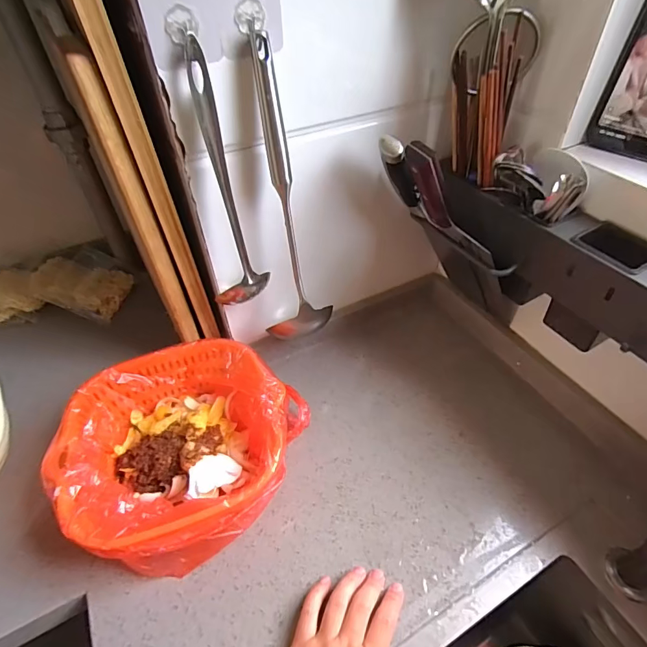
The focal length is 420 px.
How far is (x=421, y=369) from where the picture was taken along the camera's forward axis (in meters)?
0.611

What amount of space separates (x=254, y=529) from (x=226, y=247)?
31.6cm

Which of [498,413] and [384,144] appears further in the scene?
[498,413]

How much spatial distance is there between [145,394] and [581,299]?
1.712 feet

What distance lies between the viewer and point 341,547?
1.447 feet

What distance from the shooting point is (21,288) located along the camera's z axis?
72.2cm

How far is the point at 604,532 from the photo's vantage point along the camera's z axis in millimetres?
444

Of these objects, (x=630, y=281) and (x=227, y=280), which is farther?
(x=227, y=280)

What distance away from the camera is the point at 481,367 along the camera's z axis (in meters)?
0.598

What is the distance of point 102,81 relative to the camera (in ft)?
1.160

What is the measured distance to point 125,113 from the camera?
0.372m

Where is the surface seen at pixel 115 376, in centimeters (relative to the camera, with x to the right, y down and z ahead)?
(-25.8, 6.5, 51.6)

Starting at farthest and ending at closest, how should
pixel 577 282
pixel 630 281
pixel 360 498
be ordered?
pixel 360 498
pixel 577 282
pixel 630 281

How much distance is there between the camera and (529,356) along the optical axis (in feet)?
1.899

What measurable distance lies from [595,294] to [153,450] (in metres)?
0.499

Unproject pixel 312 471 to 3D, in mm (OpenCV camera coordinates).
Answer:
(-14, 179, 503)

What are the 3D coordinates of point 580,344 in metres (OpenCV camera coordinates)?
(0.286, 0.023, 0.463)

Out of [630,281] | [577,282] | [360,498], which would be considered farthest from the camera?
[360,498]

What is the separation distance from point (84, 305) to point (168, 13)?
0.506 m

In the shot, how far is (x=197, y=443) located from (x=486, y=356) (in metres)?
0.413

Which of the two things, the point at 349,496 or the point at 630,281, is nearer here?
the point at 630,281

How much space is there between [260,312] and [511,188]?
33.1cm

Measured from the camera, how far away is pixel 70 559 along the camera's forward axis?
44.3 cm
